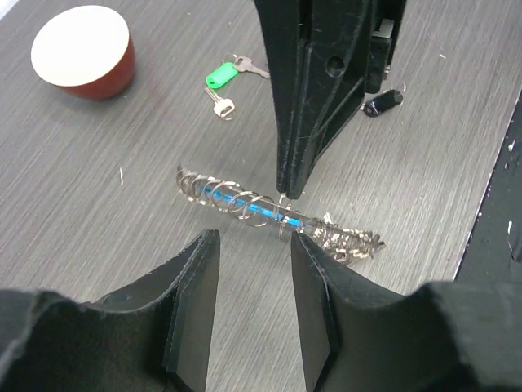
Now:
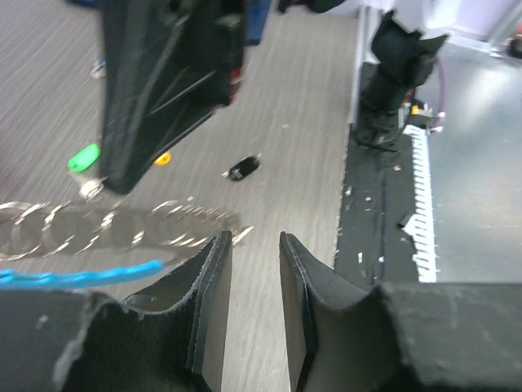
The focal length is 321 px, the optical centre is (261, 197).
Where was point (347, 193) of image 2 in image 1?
[510, 147]
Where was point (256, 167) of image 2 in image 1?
[397, 103]
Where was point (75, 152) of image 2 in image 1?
[212, 69]
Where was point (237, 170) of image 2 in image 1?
[374, 104]
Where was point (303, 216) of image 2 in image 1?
[445, 166]
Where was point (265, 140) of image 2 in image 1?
[413, 71]
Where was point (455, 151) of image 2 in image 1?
out of view
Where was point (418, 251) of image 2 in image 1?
out of view
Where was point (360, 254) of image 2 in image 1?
[510, 223]
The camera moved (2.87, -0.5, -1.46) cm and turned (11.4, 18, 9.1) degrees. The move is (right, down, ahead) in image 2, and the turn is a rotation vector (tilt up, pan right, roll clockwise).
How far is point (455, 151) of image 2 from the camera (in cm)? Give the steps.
In image 1: out of view, so can't triangulate
Depth ≈ 51.3 cm
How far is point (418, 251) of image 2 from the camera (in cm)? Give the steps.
In image 1: out of view, so can't triangulate
Depth ≈ 40.9 cm
